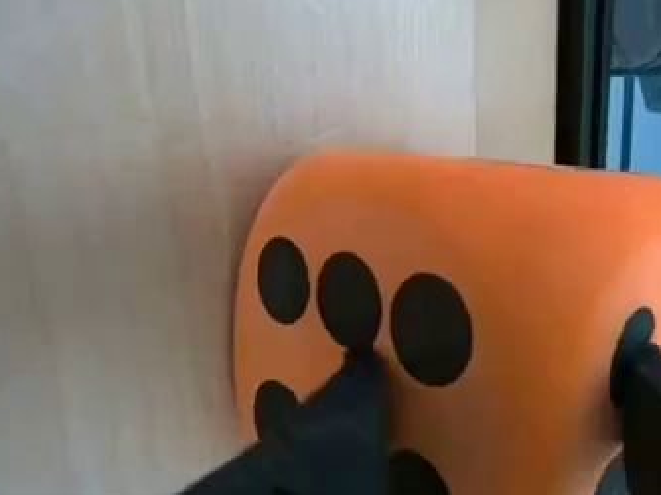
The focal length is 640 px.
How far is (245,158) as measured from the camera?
149mm

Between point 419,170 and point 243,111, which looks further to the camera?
point 243,111

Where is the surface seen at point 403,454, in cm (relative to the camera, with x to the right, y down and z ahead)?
(1.1, 3.2, 9.9)

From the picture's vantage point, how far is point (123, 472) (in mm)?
143

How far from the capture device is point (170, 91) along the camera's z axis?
0.135m

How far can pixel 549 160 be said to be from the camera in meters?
0.231

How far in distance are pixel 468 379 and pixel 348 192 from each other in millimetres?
41

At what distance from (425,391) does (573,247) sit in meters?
0.031

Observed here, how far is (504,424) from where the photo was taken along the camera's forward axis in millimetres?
87

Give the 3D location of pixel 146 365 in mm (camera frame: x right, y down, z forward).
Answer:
(-38, 25, 142)

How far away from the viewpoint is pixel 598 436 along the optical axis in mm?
87

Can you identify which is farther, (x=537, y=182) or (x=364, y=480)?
(x=537, y=182)

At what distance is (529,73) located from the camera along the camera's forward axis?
0.702ft

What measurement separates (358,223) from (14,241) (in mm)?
61

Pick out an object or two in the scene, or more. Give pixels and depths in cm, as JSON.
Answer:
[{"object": "die", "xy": [480, 279], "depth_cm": 8.9}]

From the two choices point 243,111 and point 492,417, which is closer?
point 492,417

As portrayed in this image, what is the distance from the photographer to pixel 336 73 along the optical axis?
161 millimetres

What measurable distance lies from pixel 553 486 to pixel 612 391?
0.017m
